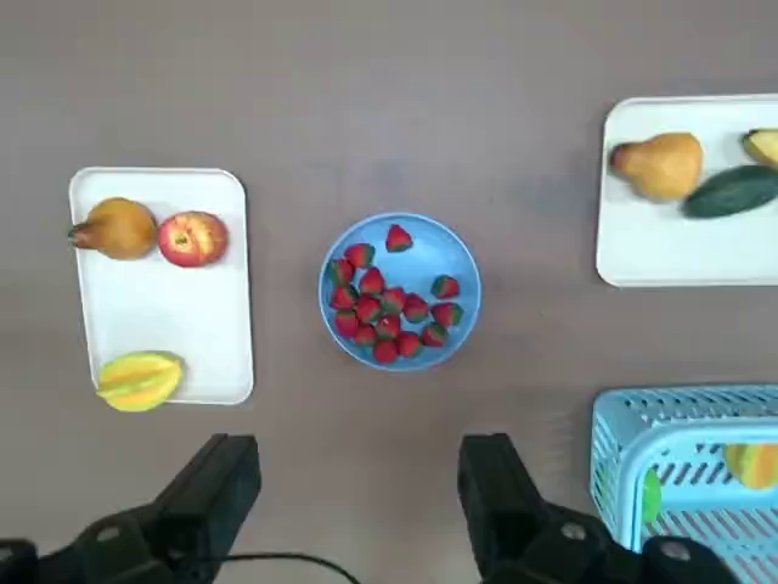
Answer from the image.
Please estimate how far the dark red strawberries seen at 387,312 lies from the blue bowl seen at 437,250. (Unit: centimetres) 9.9 centimetres.
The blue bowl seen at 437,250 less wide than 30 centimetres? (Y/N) Y.
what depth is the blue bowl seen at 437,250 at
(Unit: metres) 0.585 metres.
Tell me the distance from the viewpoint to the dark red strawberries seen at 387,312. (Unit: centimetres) 58.4 centimetres.
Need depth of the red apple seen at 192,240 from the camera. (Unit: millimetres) 541 millimetres.
